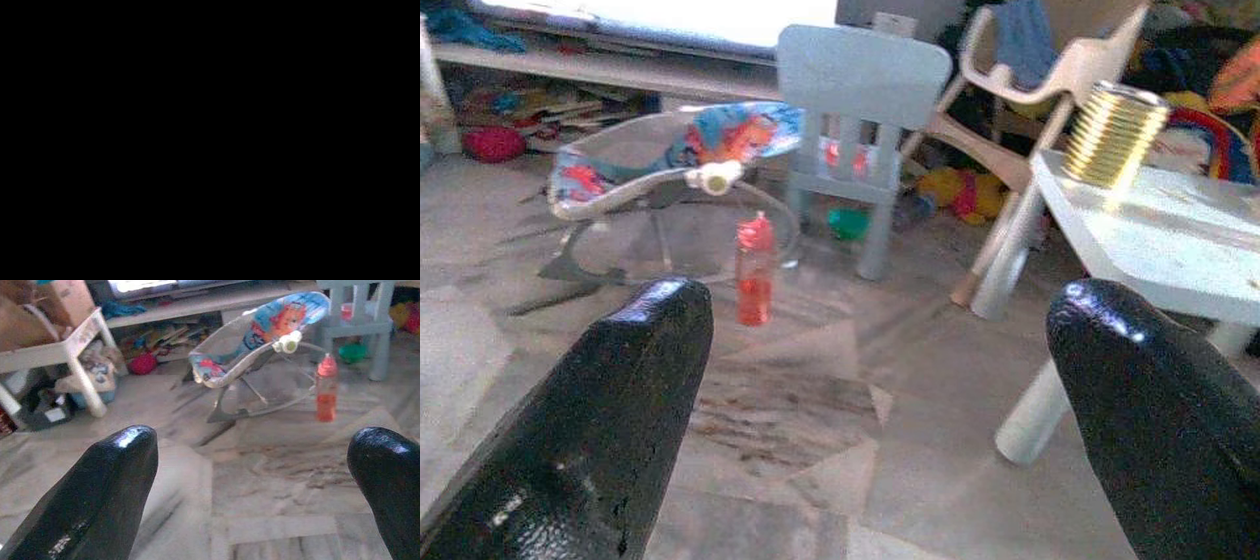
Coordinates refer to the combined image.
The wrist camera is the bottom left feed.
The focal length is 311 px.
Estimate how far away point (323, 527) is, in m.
0.902
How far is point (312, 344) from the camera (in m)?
1.251
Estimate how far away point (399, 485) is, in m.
0.076
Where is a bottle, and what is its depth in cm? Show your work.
Location: (326, 387)
Edge pixels: (315, 387), (336, 387)
Apparent size = 336 − 315 = 21 px
Real size ≈ 7.7 cm
Depth = focal length × real size / apparent size = 311 × 7.7 / 21 = 114.0 cm
